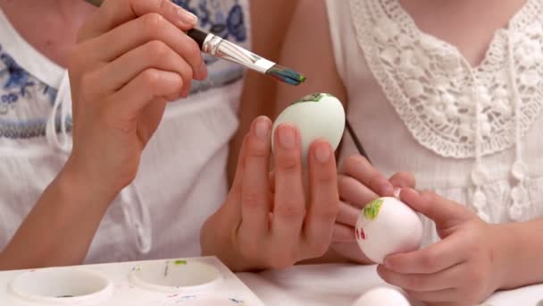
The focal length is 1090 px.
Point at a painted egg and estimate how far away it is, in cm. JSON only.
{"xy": [314, 120], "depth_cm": 72.2}
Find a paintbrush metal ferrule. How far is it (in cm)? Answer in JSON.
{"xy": [235, 54], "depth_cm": 72.3}
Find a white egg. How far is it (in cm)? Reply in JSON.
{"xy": [388, 228], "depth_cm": 71.1}
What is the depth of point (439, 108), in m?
0.892
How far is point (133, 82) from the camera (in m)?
0.733
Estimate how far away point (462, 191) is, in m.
0.886
